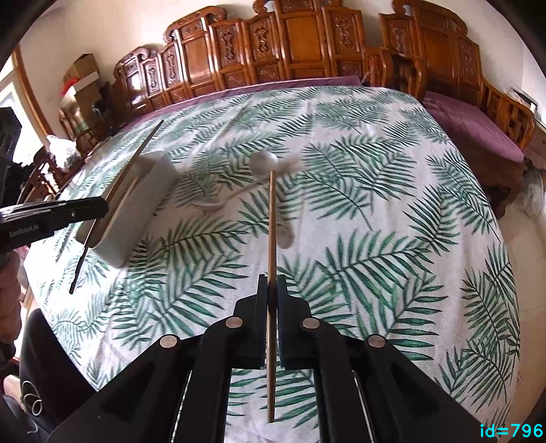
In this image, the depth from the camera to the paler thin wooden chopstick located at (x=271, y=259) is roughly 13.5 cm.
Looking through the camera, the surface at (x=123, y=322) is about 19.3 cm away.
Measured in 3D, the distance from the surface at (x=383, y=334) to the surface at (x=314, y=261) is 9.8 cm.
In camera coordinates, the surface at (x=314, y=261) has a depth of 20.3 cm.
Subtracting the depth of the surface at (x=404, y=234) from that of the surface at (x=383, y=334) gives -5.1 cm.
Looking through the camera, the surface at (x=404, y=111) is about 36.9 cm away.
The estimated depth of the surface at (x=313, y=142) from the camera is 32.6 cm.
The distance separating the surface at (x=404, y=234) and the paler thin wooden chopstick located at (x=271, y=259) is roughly 15.8 cm.
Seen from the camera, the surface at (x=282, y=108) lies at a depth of 44.5 cm.
